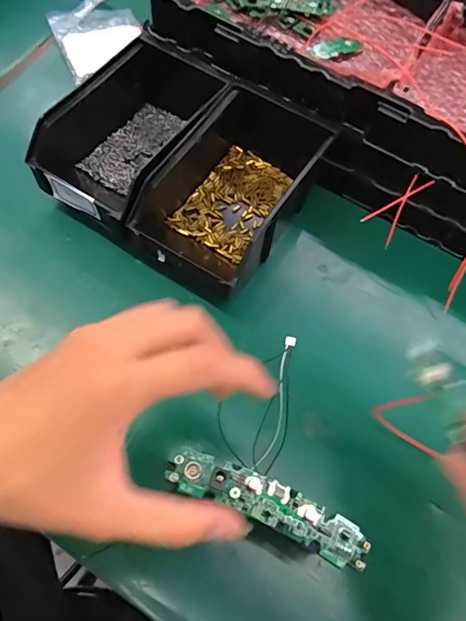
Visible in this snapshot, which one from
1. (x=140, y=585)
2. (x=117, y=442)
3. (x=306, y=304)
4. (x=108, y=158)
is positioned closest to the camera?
(x=117, y=442)

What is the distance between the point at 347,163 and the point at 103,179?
0.768ft

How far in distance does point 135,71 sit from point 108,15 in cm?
17.3

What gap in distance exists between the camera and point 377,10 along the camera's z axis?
448 millimetres

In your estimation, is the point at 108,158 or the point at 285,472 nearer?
the point at 285,472

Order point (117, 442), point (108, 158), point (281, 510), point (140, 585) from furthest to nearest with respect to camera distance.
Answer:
point (108, 158), point (140, 585), point (281, 510), point (117, 442)

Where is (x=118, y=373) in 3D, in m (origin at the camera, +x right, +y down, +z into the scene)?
(-0.050, 0.027, 0.196)

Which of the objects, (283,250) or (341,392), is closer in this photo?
(341,392)

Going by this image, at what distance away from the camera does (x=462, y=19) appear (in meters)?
0.42

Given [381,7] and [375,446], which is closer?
[375,446]

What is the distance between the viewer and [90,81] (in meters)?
0.39

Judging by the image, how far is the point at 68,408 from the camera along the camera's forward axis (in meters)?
0.19

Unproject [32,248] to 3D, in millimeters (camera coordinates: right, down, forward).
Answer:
(-180, -56, 405)

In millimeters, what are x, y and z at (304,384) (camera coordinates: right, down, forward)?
(58, 60, 364)

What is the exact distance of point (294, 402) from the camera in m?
0.36

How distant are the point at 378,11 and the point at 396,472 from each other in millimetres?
432

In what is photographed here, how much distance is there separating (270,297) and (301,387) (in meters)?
0.08

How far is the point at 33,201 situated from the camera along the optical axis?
428 mm

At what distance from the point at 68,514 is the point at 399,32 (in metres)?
0.50

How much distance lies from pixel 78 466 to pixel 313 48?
0.41 metres

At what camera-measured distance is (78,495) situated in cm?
19.6

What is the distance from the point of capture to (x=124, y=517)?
7.86 inches

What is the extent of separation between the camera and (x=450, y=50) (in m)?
0.44
